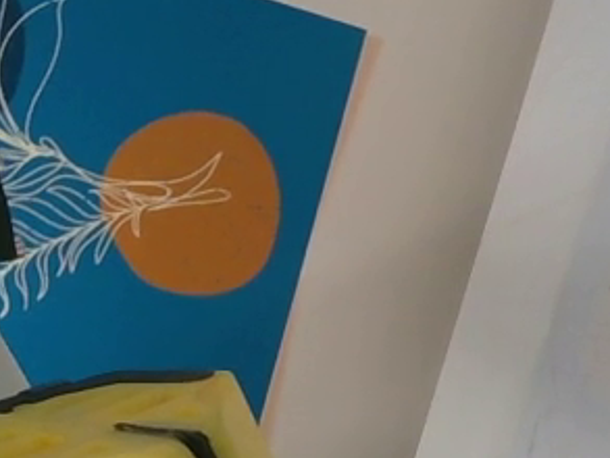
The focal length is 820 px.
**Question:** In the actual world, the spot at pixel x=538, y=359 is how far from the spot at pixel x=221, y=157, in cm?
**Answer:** They're about 34 cm apart.

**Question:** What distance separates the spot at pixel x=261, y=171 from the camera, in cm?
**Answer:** The spot at pixel x=261, y=171 sits about 74 cm away.

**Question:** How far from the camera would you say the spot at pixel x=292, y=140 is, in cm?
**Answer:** I'd say 74 cm.

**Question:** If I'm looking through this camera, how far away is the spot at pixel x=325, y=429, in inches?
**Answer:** The spot at pixel x=325, y=429 sits about 30 in away.

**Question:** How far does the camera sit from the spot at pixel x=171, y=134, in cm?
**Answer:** The camera is 73 cm from the spot at pixel x=171, y=134.

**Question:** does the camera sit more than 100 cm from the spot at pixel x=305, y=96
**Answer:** No.

